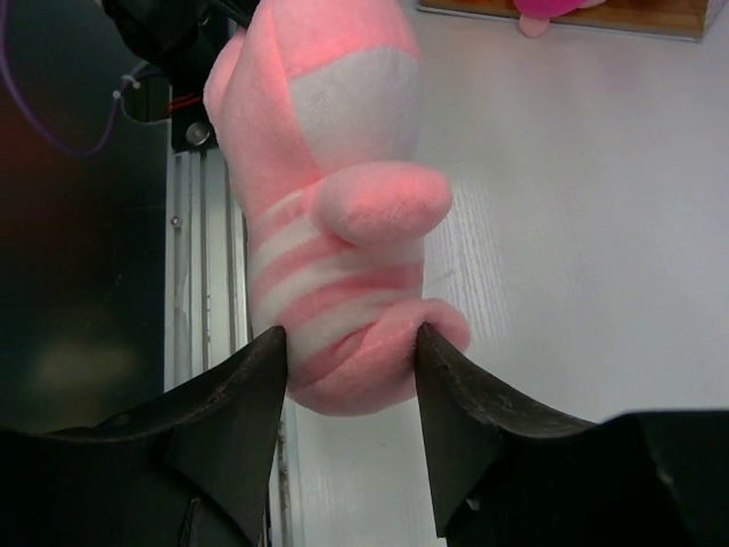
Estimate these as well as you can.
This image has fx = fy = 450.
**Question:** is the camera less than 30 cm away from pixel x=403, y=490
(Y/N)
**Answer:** N

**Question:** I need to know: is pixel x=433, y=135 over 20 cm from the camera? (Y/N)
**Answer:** Y

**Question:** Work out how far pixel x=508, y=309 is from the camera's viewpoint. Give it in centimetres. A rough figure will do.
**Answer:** 41 cm

